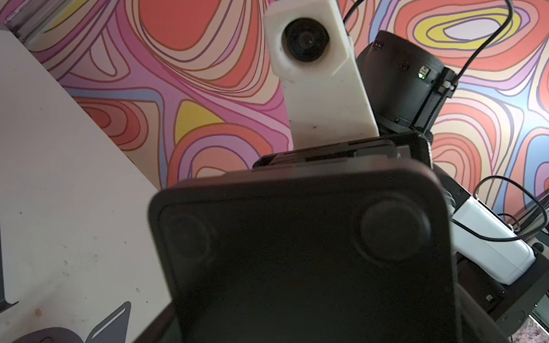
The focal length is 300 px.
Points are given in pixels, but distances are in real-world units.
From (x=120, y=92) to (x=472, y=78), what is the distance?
764 mm

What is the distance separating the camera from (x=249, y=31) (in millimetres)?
609

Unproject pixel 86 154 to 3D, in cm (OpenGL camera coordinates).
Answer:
(-31.2, 3.0, -54.2)

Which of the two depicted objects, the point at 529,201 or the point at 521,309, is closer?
the point at 521,309

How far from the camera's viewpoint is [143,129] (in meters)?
0.678

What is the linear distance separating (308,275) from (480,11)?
2.428 feet

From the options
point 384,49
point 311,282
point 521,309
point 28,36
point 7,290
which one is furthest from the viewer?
point 28,36

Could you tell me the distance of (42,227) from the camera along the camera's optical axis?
408 mm

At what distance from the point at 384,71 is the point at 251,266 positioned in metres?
0.193

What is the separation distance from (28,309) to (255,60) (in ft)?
1.611

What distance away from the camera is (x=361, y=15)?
1.922ft

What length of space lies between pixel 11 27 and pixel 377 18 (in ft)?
2.354

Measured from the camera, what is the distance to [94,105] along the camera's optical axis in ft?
2.198

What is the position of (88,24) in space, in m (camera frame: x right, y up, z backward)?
(-0.373, 0.282, -0.628)

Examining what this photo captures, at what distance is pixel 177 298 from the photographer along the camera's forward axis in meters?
0.083

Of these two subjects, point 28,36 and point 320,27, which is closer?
point 320,27

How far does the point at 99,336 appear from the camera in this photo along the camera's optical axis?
0.972 feet

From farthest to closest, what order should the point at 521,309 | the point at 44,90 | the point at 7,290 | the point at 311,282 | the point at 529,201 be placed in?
the point at 529,201
the point at 44,90
the point at 521,309
the point at 7,290
the point at 311,282

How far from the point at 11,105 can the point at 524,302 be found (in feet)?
2.465

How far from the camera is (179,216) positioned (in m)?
0.075

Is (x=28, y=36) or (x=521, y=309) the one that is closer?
(x=521, y=309)

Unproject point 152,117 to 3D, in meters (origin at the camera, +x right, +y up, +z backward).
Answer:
(-0.257, 0.112, -0.670)

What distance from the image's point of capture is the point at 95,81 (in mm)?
657
